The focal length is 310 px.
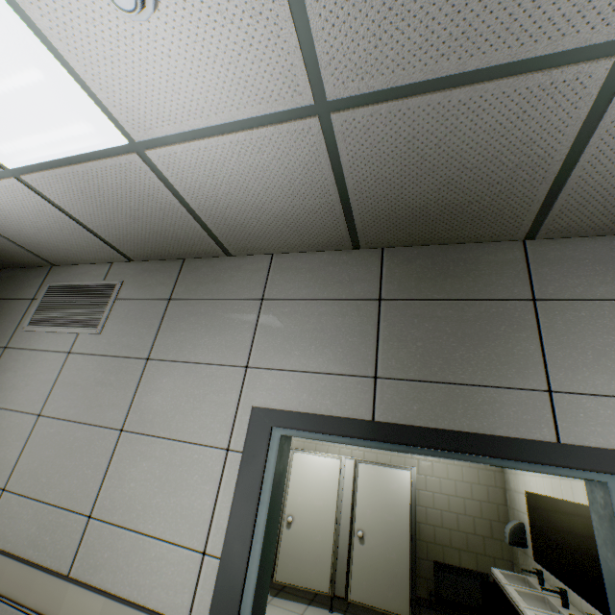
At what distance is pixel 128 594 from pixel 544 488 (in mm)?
4418

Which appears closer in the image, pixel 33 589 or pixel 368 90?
pixel 368 90

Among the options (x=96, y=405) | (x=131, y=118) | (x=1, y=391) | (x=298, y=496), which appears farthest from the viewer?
(x=298, y=496)

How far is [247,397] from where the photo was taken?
1890 mm

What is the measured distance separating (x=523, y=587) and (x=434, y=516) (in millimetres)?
2119

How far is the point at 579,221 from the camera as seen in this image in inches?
63.7

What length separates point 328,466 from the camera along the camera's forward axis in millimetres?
5027

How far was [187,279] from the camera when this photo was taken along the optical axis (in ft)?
8.14

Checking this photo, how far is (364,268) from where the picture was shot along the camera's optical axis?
6.73 feet

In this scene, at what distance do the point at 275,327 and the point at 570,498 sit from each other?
141 inches

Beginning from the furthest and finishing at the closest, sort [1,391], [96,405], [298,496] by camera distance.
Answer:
[298,496]
[1,391]
[96,405]

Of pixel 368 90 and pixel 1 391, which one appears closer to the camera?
pixel 368 90

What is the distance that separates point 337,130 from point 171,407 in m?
1.88

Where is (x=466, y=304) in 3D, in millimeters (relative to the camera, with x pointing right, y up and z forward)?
(908, 19, 1755)

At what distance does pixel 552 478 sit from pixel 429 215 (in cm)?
372

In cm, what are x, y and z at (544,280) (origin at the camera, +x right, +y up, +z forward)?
(130, 15, 169)

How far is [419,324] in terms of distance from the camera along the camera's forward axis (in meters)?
1.78

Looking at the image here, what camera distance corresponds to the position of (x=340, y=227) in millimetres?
1929

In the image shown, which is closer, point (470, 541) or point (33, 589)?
point (33, 589)

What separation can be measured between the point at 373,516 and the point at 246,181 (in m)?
4.98

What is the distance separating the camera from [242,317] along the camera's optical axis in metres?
2.16

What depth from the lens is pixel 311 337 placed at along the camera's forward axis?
194 cm

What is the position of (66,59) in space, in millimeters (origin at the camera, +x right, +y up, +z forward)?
(-970, 1001, 1239)
